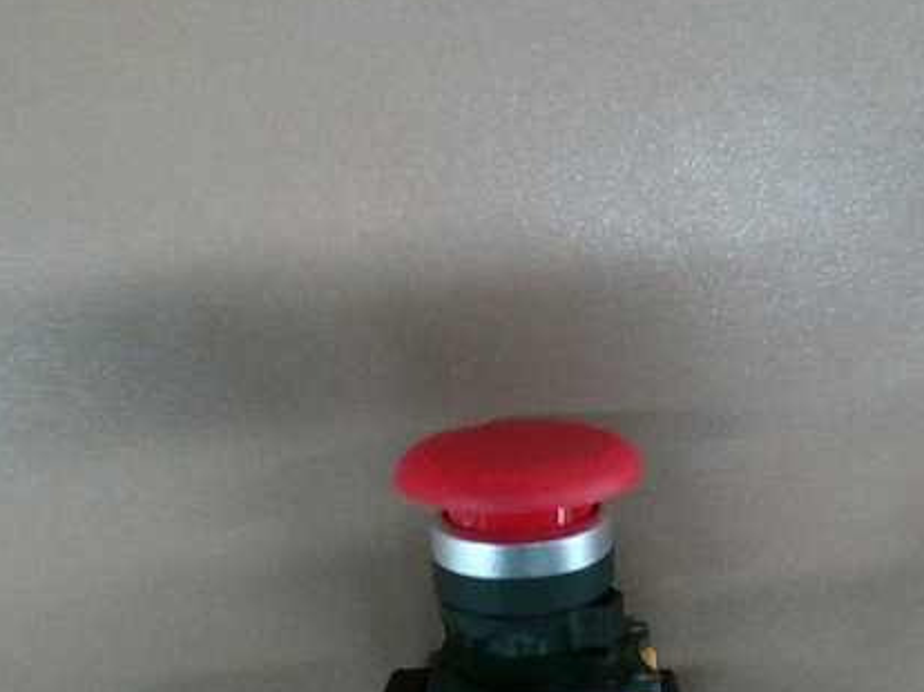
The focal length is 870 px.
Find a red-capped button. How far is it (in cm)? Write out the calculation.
Position in the image: (507, 476)
Edges: (396, 479), (639, 479)
Span in pixels = 639 - 396 = 243 px
Physical span ≈ 3.6 cm
Distance from the camera = focal length · physical span / span in pixels = 870 · 3.6 / 243 = 12.9 cm
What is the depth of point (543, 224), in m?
0.148
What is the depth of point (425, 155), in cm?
14.6
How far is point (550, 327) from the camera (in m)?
0.150
